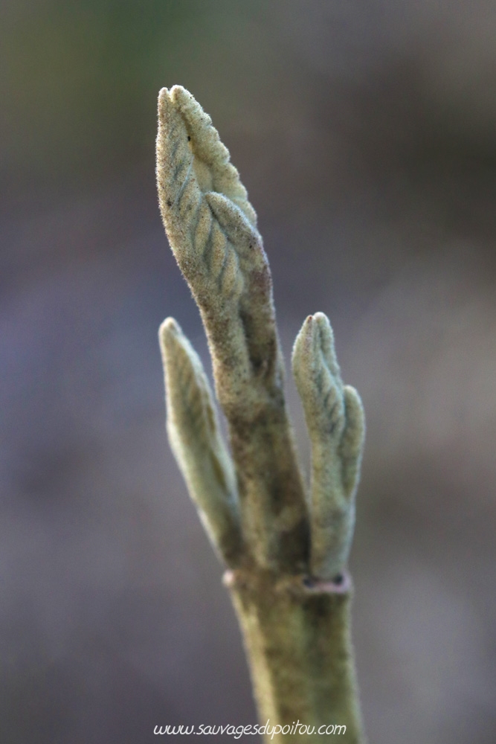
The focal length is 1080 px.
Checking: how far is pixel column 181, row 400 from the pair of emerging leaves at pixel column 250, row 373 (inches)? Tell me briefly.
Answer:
Somewhere around 0.2 inches.
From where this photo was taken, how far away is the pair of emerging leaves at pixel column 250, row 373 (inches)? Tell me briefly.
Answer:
I'd estimate 1.7 inches.
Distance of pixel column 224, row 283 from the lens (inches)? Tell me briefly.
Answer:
It's about 1.6 inches away.
